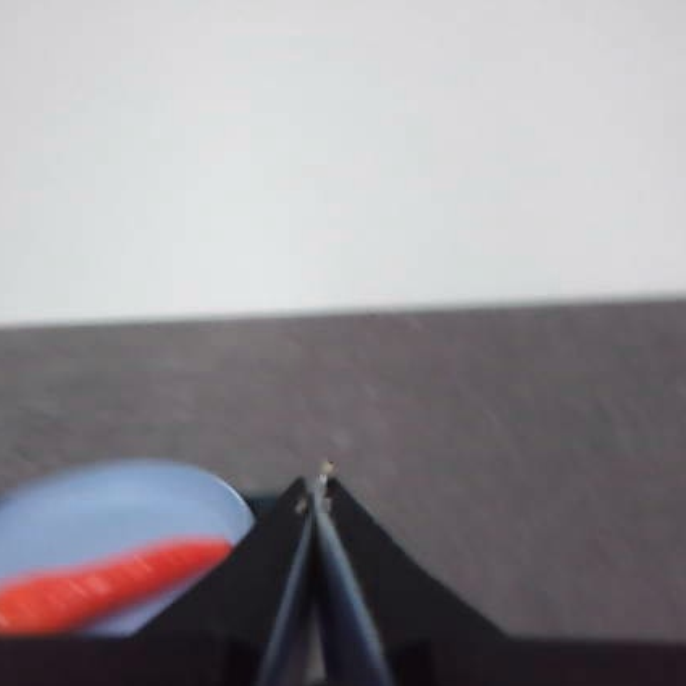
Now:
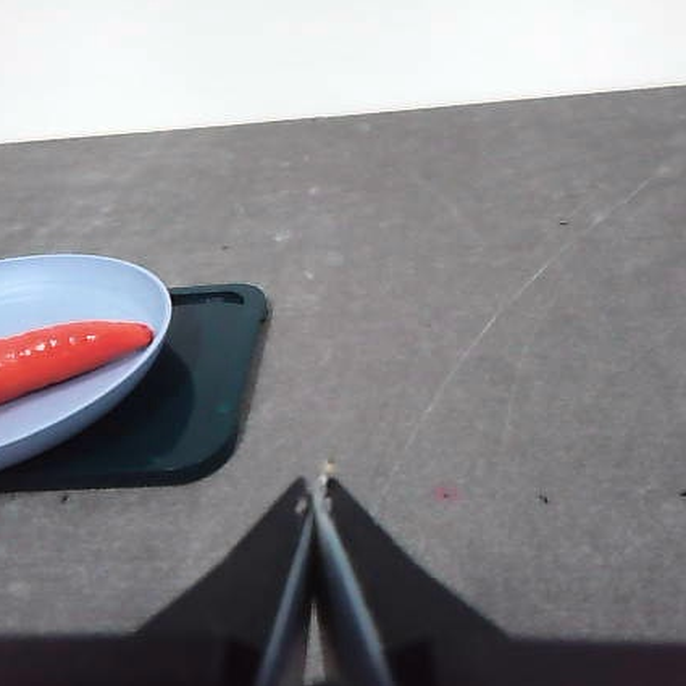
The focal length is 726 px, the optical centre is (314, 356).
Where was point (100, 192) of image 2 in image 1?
[181, 382]
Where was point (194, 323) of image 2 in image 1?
hidden
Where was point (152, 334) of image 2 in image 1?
hidden
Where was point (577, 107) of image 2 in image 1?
[607, 312]
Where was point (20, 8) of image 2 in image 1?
[120, 217]
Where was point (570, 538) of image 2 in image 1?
out of view
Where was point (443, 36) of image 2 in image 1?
[485, 247]
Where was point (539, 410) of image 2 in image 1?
hidden
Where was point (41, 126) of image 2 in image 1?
[128, 310]
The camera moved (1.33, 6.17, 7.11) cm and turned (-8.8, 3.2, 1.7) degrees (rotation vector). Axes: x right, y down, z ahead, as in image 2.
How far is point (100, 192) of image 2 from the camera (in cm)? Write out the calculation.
Same point in image 1: (181, 382)
Lens distortion: small
Without the rotation = (181, 382) rotated by (8.8, -3.2, -1.7) degrees = (137, 274)
Parallax in y = 274 - 192 = 82 px
Pixels from centre = 274 - 356 = -82 px
Depth = (focal length * move down - pixels from centre * move ahead) / parallax = (726 * 6.17 - (-82) * 7.11) / 82 = (4479.42 - (-583.02)) / 82 = 5062.44 / 82 = 61.7 cm
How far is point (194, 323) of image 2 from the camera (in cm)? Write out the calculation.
Same point in image 1: hidden, so can't triangulate
Depth by eye ~ 41.1 cm
